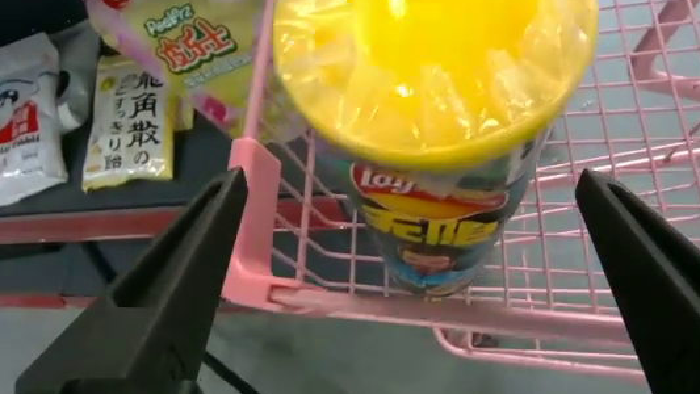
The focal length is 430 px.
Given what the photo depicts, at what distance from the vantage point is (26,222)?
579 mm

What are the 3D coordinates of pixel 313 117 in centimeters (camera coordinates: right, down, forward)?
(-0.7, -1.6, 8.8)

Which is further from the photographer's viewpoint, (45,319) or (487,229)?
(45,319)

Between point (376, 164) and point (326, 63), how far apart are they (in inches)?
0.89

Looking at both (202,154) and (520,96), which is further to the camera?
(202,154)

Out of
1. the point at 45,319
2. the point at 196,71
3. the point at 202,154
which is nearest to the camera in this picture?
the point at 196,71

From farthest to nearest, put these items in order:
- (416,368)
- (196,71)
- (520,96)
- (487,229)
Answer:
(416,368) → (196,71) → (487,229) → (520,96)

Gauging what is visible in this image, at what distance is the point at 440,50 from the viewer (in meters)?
0.080

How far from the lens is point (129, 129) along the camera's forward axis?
0.525m

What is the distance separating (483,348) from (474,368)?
0.298ft

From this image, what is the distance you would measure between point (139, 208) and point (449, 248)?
1.502 ft

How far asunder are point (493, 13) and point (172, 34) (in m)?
0.352

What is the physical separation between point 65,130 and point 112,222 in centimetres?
14.9

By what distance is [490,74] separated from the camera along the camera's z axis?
78mm

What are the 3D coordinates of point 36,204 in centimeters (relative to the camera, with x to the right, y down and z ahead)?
(-39.7, 0.9, 57.0)

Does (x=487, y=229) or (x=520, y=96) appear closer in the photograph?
(x=520, y=96)

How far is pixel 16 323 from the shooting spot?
1178 mm

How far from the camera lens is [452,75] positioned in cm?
7.9

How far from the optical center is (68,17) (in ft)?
2.112

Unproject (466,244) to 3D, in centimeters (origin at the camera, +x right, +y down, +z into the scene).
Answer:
(4.0, 1.7, 14.6)

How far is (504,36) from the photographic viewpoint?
7.8cm

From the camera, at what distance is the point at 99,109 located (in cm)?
55.2

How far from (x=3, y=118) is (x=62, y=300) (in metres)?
0.627
